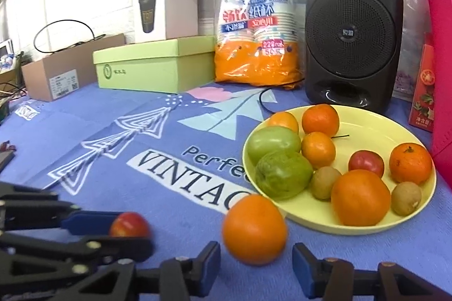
In a list sorted by increasing x-coordinate, would an object exactly at the image centre come before or after the yellow plate at (367, 128)? -> before
If the camera panned right, would the yellow plate at (367, 128)'s distance from the centre of the view grow? -> no
If the cardboard box at (59, 77) swapped spots with whatever lies at the centre of the frame, would the cardboard box at (59, 77) head left or right? -> right
